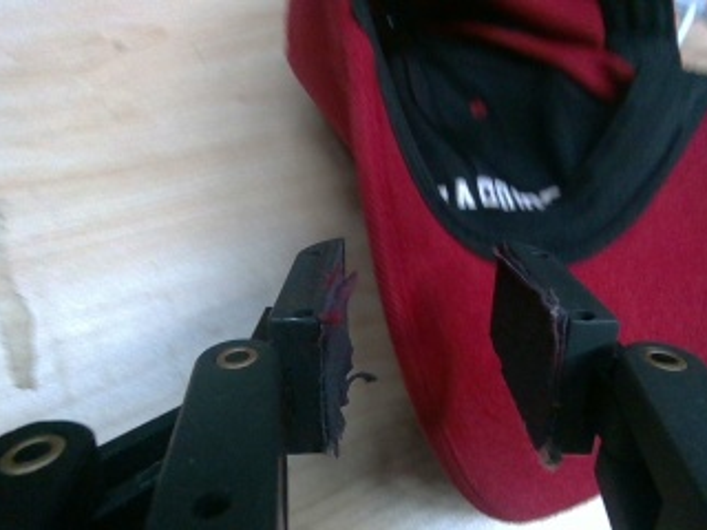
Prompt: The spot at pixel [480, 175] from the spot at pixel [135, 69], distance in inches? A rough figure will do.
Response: Approximately 6 inches

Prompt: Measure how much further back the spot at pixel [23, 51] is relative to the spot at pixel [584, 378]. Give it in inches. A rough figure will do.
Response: Approximately 5 inches

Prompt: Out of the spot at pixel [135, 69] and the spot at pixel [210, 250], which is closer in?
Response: The spot at pixel [210, 250]

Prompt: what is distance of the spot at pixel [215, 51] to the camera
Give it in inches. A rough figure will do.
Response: Approximately 9 inches

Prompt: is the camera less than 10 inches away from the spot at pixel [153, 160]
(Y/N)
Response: Y

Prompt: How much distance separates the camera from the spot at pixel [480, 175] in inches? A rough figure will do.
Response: Approximately 8 inches

